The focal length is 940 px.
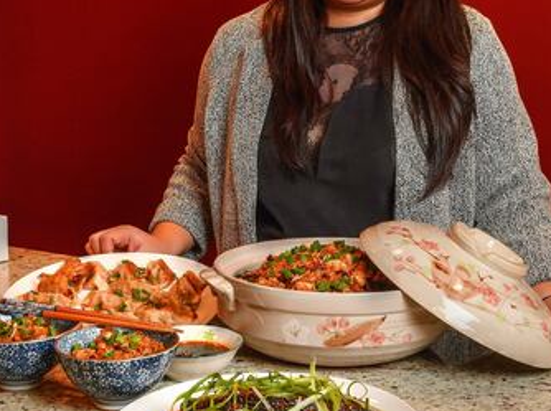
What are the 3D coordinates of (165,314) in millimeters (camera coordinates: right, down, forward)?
(-156, 155, 1353)

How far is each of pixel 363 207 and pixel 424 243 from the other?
63 cm

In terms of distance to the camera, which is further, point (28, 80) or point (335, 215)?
point (28, 80)

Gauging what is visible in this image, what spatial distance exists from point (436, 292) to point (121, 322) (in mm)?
381

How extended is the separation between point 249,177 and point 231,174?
0.04 metres

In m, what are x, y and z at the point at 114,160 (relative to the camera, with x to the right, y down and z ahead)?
(-0.52, -0.15, 3.08)

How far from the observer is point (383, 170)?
1.76m

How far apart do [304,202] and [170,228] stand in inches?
10.9

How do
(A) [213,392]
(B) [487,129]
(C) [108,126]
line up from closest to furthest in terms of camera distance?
(A) [213,392] < (B) [487,129] < (C) [108,126]

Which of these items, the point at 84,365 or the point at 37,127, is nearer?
the point at 84,365

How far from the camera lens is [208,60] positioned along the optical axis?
6.45 ft

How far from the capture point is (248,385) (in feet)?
3.21

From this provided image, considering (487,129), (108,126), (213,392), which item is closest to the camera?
(213,392)

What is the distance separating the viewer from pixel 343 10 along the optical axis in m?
1.81

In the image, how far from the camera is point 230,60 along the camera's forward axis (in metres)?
1.92

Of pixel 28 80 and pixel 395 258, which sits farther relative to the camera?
pixel 28 80

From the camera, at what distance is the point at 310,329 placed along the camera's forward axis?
46.1 inches

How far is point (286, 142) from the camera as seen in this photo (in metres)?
1.79

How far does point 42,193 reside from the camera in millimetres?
3273

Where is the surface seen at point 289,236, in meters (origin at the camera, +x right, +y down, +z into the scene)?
(0.03, 0.06, 1.82)

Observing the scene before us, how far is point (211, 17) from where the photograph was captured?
2.80 m

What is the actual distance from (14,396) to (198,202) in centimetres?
86

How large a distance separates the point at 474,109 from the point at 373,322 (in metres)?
0.70
